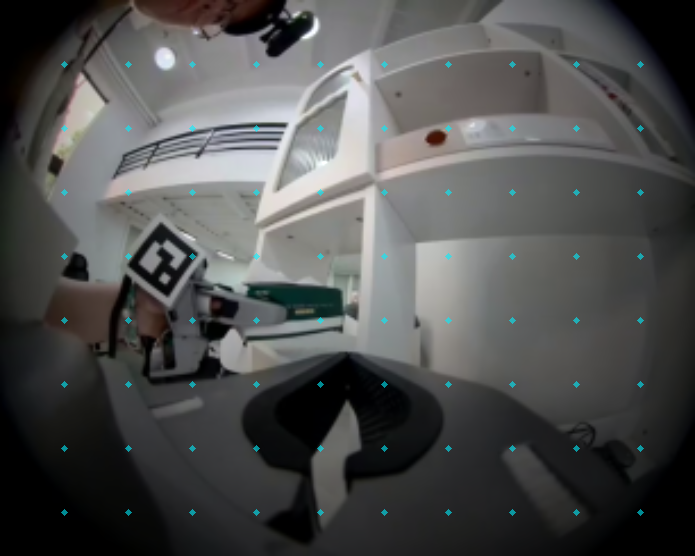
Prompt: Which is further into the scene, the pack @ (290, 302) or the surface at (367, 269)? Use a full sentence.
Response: Between the pack @ (290, 302) and the surface at (367, 269), the object deeper in the scene is the pack @ (290, 302).

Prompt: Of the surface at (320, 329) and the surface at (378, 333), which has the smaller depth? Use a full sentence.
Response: Comparing how far the surface at (320, 329) and the surface at (378, 333) are from the camera, the nearer is the surface at (378, 333).

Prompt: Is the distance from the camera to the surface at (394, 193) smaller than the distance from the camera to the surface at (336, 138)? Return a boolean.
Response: True

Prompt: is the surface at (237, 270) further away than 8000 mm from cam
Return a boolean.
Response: False

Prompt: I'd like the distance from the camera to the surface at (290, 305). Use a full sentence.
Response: In camera coordinates, the surface at (290, 305) has a depth of 208 mm.

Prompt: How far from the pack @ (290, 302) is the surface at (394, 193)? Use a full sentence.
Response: Between the surface at (394, 193) and the pack @ (290, 302), the distance is 202 mm.

